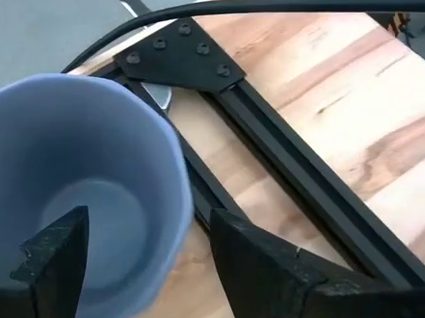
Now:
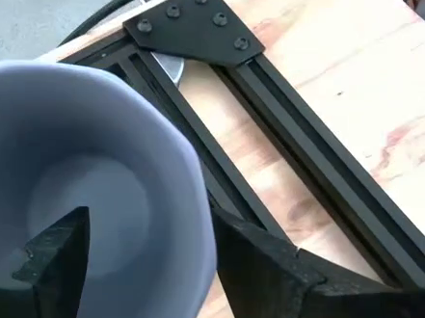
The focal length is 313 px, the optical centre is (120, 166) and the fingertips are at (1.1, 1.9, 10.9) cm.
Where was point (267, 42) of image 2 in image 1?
[248, 68]
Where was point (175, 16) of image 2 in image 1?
[161, 48]
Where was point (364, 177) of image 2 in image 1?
[346, 191]
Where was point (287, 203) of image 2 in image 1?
[276, 218]
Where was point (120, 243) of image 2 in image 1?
[119, 258]
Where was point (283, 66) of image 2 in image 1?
[264, 89]
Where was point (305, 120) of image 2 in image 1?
[286, 139]
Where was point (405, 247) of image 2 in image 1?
[387, 256]
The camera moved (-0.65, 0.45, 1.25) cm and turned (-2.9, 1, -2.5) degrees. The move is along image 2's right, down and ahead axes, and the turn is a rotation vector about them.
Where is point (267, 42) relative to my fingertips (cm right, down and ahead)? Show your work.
In image 1: (248, 68)
Lens distortion: small
With the camera's turn undone = (248, 68) rotated by (2.9, -1, 2.5) degrees = (248, 57)
Parallax in x = 248 - 267 = -19 px
Pixels from centre = 248 - 120 = 128 px
Depth = (focal length × move right - pixels from centre × move ahead) / parallax = (313 × (-0.65) - 128 × 1.25) / (-19) = (-203.45 - 160) / (-19) = -363.45 / (-19) = 19.1 cm
Right of the camera = (x - centre x) × depth / focal length = (267 - 120) × 19.1 / 313 = 9.0 cm
Down from the camera = (y - centre y) × depth / focal length = (42 - 166) × 19.1 / 313 = -7.6 cm
Offset = (right, down, depth) - fingertips = (9.0, -7.6, 19.1) - (1.1, 1.9, 10.9) = (7.9, -9.5, 8.2) cm
Between the fingers? no
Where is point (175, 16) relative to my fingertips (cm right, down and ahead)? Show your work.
In image 1: (161, 48)
Lens distortion: small
With the camera's turn undone = (161, 48) rotated by (2.9, -1, 2.5) degrees = (162, 32)
Parallax in y = 32 - 16 = 16 px
Pixels from centre = 32 - 166 = -134 px
Depth = (focal length × move down - pixels from centre × move ahead) / parallax = (313 × 0.45 - (-134) × 1.25) / 16 = (140.85 - (-167.5)) / 16 = 308.35 / 16 = 19.3 cm
Right of the camera = (x - centre x) × depth / focal length = (175 - 120) × 19.3 / 313 = 3.4 cm
Down from the camera = (y - centre y) × depth / focal length = (16 - 166) × 19.3 / 313 = -9.2 cm
Offset = (right, down, depth) - fingertips = (3.4, -9.2, 19.3) - (1.1, 1.9, 10.9) = (2.3, -11.1, 8.4) cm
Between the fingers? no
